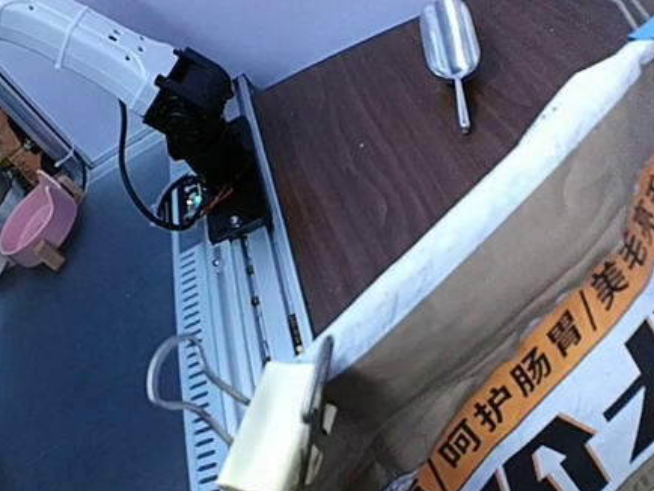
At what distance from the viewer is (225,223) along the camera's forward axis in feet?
1.706

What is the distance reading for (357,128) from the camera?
54.8cm

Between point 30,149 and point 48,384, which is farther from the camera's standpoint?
point 30,149

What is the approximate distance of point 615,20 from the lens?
0.505 metres

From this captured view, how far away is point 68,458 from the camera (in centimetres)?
42.1

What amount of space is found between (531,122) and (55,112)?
630 millimetres

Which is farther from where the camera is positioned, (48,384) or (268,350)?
(48,384)

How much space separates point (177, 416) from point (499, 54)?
506 millimetres

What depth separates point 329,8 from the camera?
2.188 ft

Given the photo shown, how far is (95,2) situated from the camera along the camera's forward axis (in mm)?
579

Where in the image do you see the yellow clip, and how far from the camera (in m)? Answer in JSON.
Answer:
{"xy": [275, 433], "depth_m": 0.080}

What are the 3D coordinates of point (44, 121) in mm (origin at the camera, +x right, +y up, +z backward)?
(-412, 192, -661)

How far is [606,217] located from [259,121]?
55.8 cm

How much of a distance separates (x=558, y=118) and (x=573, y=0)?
0.591 meters

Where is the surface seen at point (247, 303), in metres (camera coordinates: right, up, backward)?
(-0.071, -0.052, -0.457)

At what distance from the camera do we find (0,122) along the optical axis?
64.1 centimetres

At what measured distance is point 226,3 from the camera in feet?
2.069

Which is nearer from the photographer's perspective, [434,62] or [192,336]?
[192,336]
